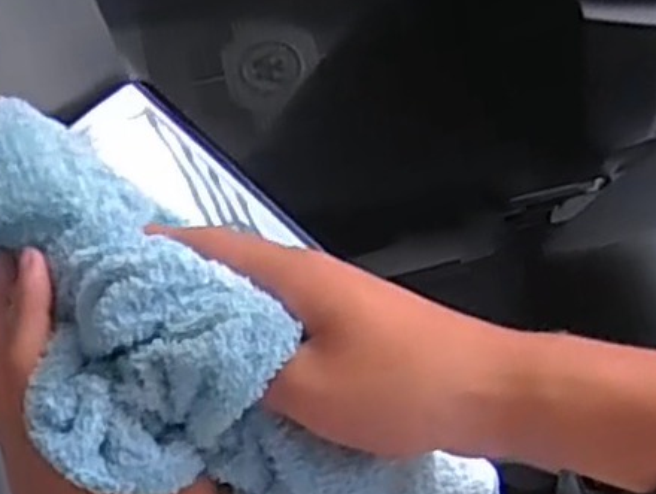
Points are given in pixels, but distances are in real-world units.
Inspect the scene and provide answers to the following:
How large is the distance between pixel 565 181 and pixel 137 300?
1.006 metres

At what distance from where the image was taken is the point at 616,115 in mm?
1170

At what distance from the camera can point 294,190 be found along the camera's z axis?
1.296m

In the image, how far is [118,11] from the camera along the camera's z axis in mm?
1324

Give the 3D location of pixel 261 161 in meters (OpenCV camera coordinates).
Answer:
(-0.084, -0.106, 1.286)

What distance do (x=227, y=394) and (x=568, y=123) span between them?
0.985 metres

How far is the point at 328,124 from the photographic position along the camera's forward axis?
1.300 metres

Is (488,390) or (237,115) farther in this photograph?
(237,115)

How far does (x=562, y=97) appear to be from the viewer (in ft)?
4.055

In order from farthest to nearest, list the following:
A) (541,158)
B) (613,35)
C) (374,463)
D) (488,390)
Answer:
(541,158)
(613,35)
(374,463)
(488,390)

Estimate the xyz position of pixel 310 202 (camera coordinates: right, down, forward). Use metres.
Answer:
(-0.022, -0.056, 1.297)

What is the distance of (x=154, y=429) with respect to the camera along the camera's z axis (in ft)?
1.092

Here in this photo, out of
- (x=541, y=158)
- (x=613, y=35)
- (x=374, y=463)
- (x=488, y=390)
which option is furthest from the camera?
(x=541, y=158)

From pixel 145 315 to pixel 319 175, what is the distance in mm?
977

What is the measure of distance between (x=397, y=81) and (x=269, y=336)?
1.012 metres

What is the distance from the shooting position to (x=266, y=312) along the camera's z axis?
1.082 feet

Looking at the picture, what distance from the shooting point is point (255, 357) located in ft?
1.051

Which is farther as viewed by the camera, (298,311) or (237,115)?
(237,115)

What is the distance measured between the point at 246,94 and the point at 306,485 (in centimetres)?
99.0

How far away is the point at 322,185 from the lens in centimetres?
129.8

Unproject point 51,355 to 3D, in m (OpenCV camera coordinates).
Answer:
(-0.095, 0.037, 0.344)

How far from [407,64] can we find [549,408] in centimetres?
102.6

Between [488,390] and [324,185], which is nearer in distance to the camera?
[488,390]
